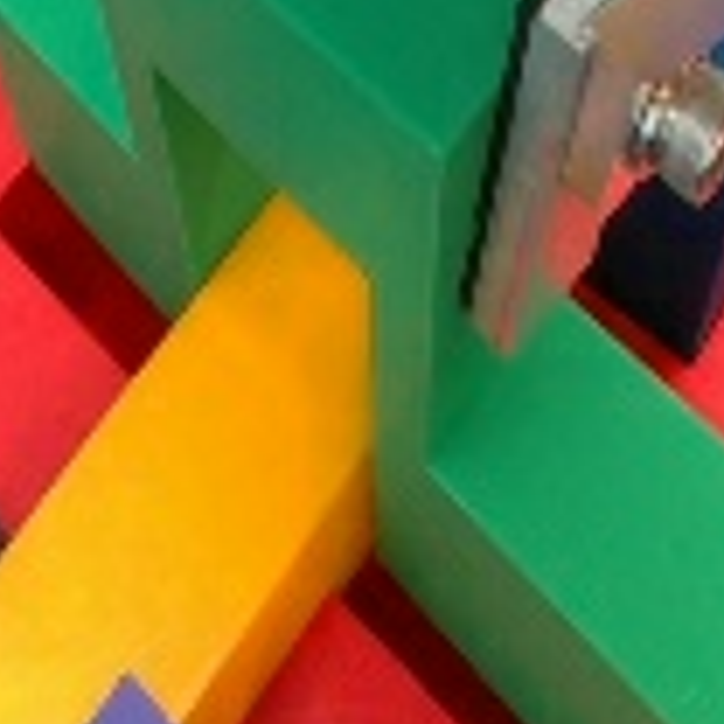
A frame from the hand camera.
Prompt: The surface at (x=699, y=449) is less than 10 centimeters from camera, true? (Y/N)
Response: N

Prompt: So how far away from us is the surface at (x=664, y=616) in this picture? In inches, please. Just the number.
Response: 6.2

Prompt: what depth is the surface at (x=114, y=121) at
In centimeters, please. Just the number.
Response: 19.1

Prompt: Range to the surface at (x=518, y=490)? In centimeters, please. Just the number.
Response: 16.6

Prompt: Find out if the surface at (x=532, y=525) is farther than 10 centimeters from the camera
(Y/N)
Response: Y

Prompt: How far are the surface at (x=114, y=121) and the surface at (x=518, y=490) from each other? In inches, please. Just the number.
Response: 3.4

